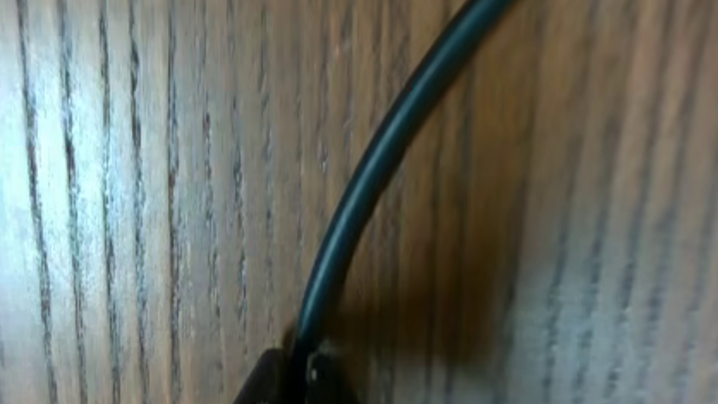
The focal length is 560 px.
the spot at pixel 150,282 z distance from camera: 4 inches.
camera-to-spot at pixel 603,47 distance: 3 inches.
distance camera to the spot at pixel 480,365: 4 inches.
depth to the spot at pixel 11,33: 3 inches.
